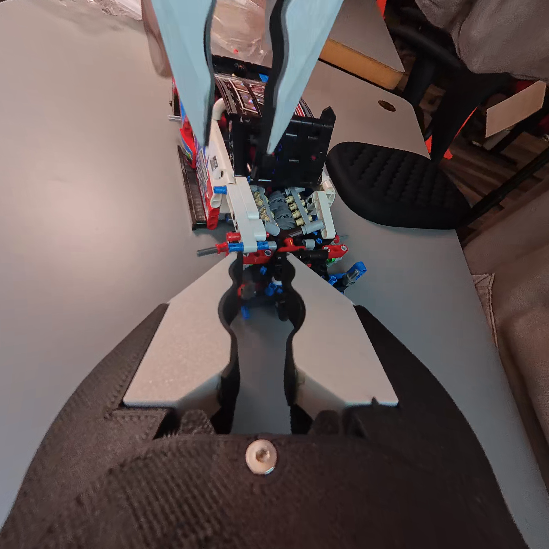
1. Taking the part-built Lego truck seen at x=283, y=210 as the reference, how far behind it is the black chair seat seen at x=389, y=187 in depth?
The black chair seat seen at x=389, y=187 sits 0.109 metres further back.
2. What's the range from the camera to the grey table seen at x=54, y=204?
Approximately 0.175 metres.
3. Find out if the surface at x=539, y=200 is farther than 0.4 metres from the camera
No.
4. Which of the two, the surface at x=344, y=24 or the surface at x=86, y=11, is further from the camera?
That's the surface at x=344, y=24.
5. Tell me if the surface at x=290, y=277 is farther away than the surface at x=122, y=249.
No.
